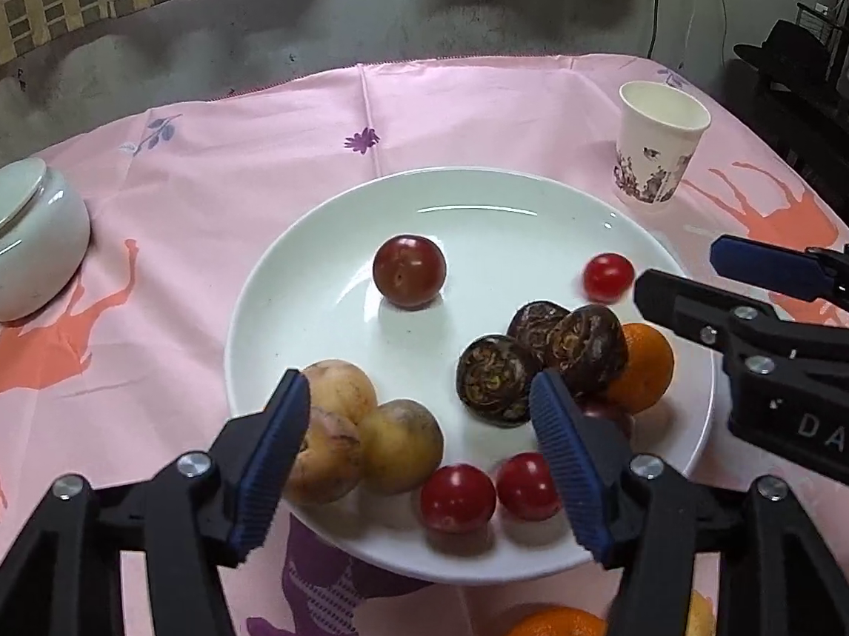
To reach the plum, the blurred red tomato @ (608, 278) would have to move horizontally in the image, toward the left.
Left/right direction to push the dark purple fruit @ (497, 390) to the paper cup: right.
Along the camera's depth axis, the white plate @ (493, 227) relative to the dark purple fruit @ (497, 390) is farther.
Looking at the image, the paper cup is positioned relative to the plum in this vertical direction: up.
the on-screen vertical direction for getting the blurred red tomato @ (608, 278) to the paper cup is up
Toward the white plate @ (493, 227), the dark purple fruit @ (497, 390) must move in the image in this vertical direction: up.
